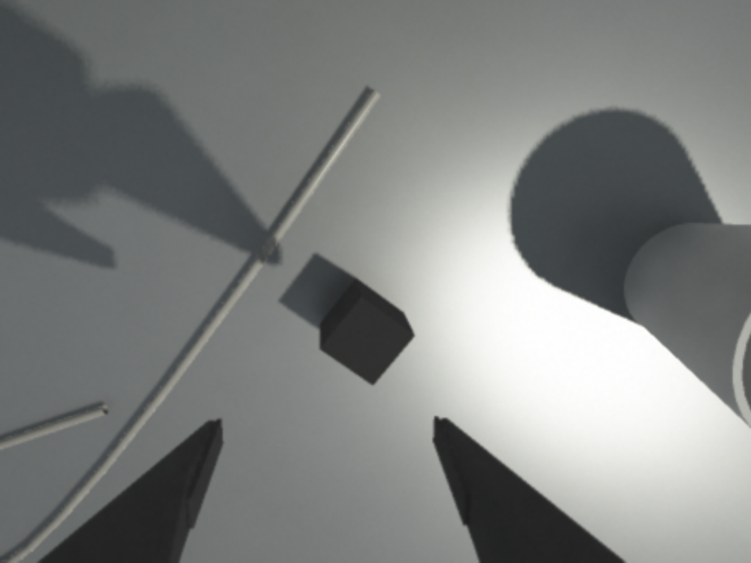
Please say if the cube near (x=365, y=332) is on the left or right of the tool. right
Could you tell me how far to the left or right the point at (x=51, y=525) is from the fingers? left by 0.143m
I need to center on the point at (x=184, y=352). Shift left or right? left
image from the wrist: is it up or down to get on the cube near (x=365, y=332) up
Relative to the claw's center line in the wrist camera, how far up or down is the point at (x=51, y=525)? down by 0.103m
